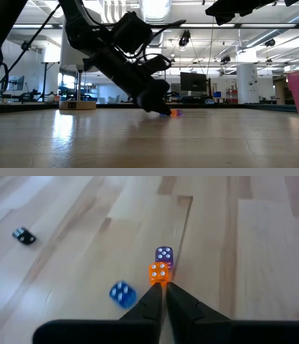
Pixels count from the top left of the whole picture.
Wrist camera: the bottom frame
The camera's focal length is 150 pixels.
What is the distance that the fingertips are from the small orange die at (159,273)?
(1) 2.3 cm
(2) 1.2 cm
(2) 1.2 cm
